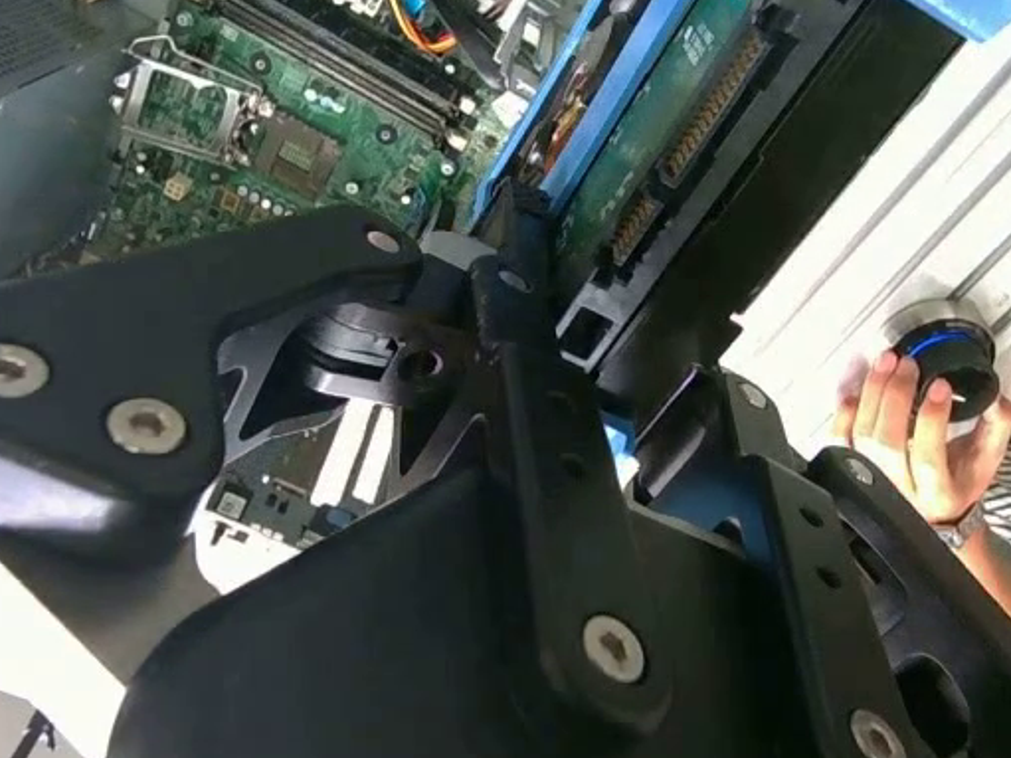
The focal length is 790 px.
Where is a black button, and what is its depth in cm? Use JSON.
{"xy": [950, 359], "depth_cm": 46.8}
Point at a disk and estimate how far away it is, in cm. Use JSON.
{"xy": [689, 82], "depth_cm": 12.6}
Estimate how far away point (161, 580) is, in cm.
6.5
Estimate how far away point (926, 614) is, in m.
0.098
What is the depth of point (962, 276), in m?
0.486
